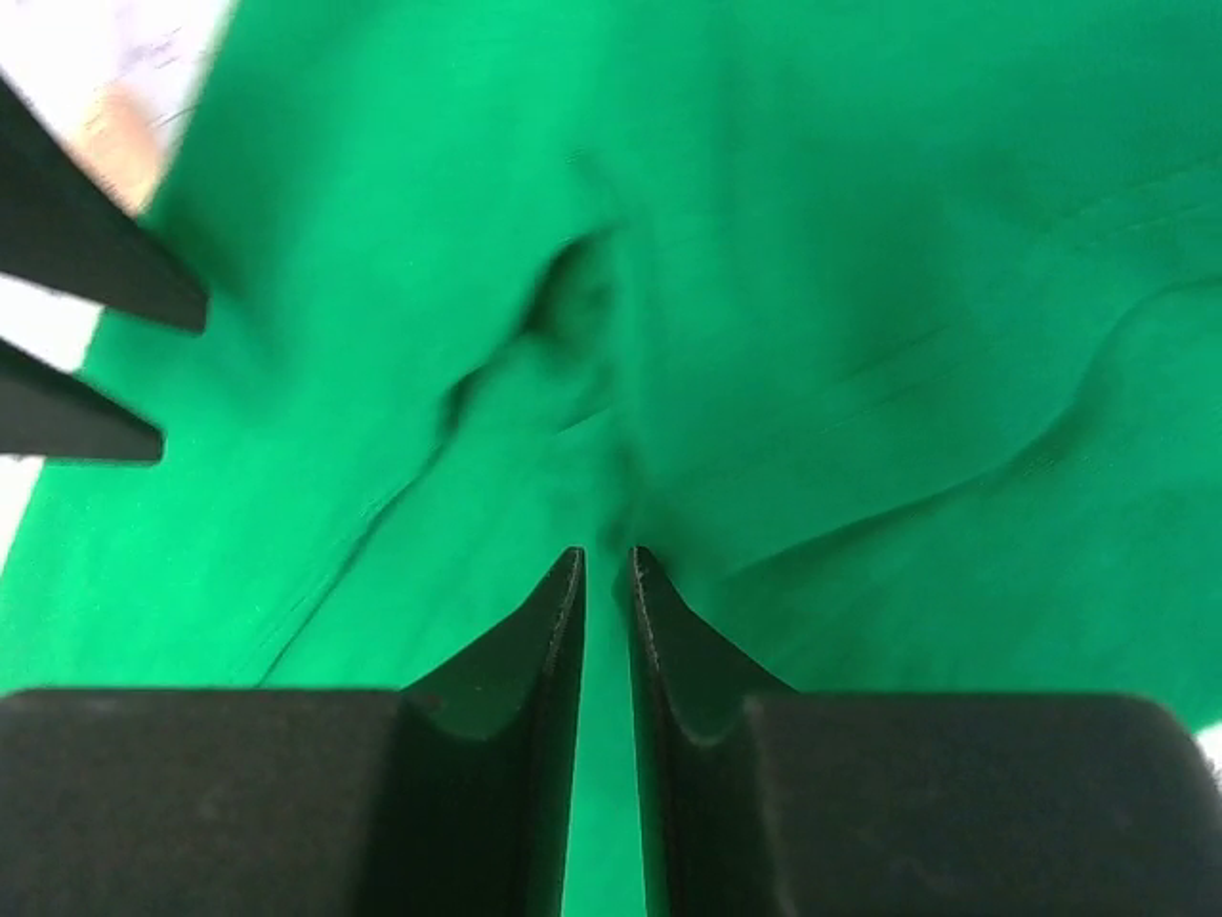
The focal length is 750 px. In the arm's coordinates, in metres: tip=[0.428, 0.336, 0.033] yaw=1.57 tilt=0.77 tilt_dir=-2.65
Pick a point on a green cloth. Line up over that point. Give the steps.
Green cloth: pixel (821, 300)
Going straight down, the gripper lands at: (624, 549)
Error right in the picture ≈ 0.037 m
Error up in the picture ≈ 0.051 m
Picture right, in the arm's axes = (cos(yaw), sin(yaw)) = (cos(1.57), sin(1.57)) = (0.001, 1.000)
Picture up, in the arm's axes = (-sin(yaw), cos(yaw)) = (-1.000, 0.001)
Move = error right × picture right + error up × picture up = 0.037 × (0.001, 1.000) + 0.051 × (-1.000, 0.001) = (-0.051, 0.037) m
Goal = tip + move = (0.428, 0.336) + (-0.051, 0.037) = (0.377, 0.373) m
Distance to move = √((-0.051)² + 0.037²) = 0.063 m
Lined up before the move (within 0.02 m)? 0.063 ≥ 0.02, so no
